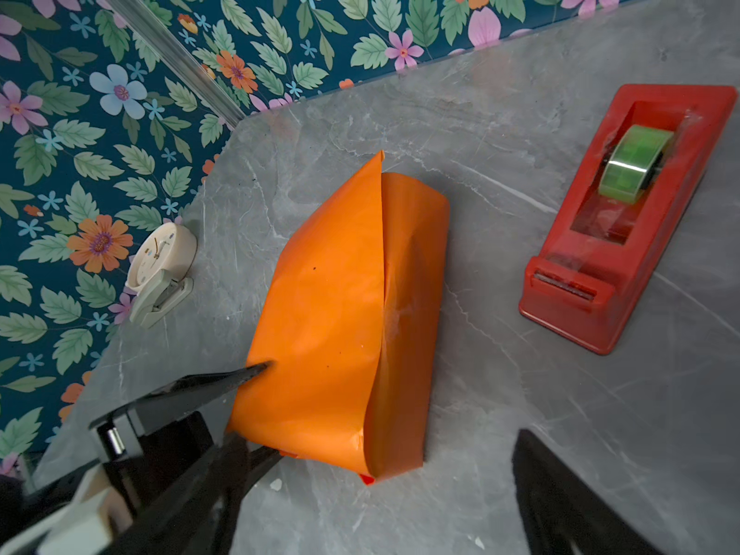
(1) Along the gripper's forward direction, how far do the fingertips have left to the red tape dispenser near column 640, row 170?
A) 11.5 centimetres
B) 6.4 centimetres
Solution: A) 11.5 centimetres
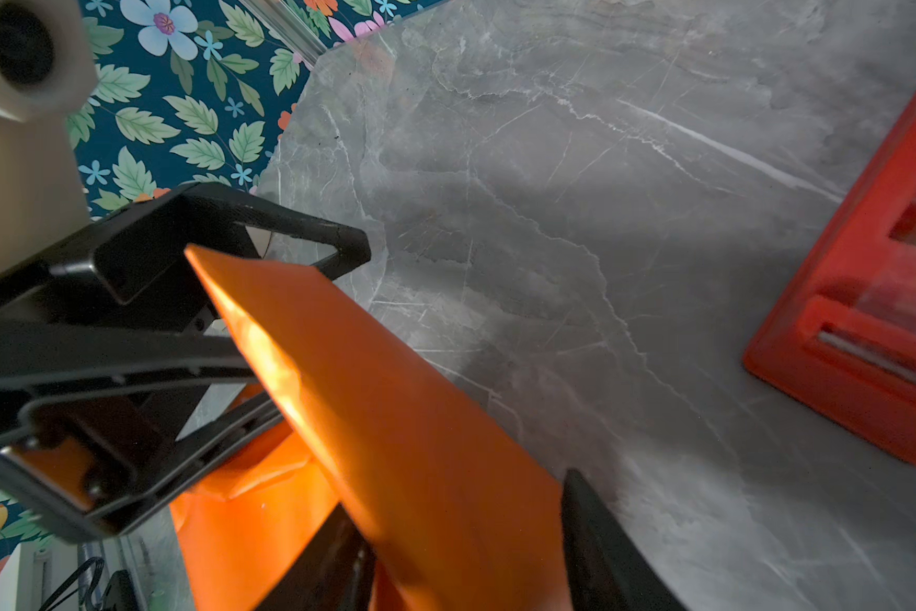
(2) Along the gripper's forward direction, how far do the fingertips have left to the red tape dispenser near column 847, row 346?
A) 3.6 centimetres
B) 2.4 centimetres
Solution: B) 2.4 centimetres
